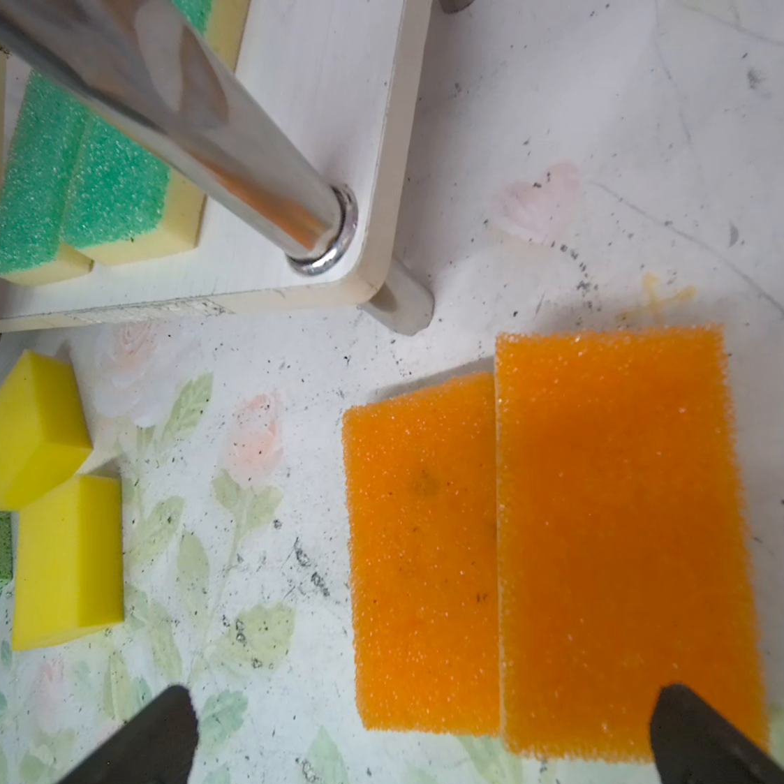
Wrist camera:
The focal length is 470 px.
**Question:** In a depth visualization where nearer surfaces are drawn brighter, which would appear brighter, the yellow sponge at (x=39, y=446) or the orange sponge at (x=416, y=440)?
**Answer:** The orange sponge.

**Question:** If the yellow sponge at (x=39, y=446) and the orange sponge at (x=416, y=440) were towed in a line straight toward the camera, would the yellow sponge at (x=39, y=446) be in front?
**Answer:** No.

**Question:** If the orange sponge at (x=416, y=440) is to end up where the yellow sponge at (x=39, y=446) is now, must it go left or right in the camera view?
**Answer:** Left.

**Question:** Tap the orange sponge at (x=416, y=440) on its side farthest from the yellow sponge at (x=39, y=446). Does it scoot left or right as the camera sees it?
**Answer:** Left.

